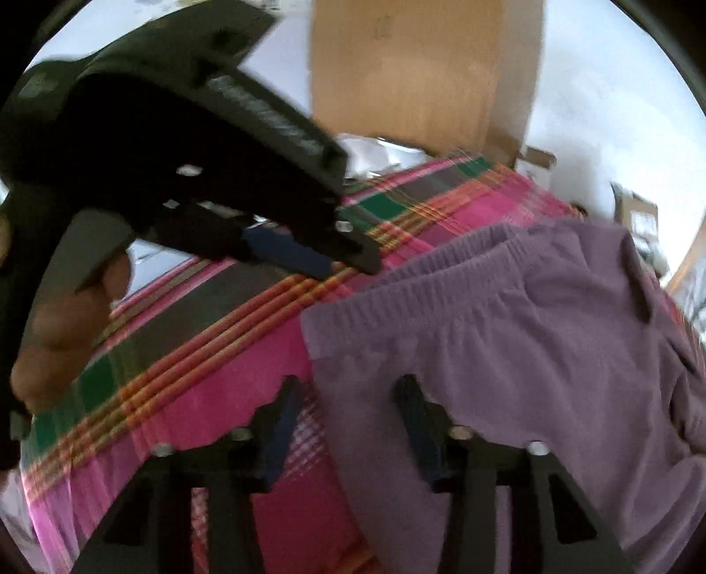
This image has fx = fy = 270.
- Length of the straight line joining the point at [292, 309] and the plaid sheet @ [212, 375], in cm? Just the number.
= 6.2
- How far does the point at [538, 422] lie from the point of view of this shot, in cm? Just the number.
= 11.4
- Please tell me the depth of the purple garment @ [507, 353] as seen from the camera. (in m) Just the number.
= 0.140
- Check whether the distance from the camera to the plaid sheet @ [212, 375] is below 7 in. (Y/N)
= Y.
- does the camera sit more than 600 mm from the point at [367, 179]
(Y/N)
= N.
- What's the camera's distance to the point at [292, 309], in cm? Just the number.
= 16.2
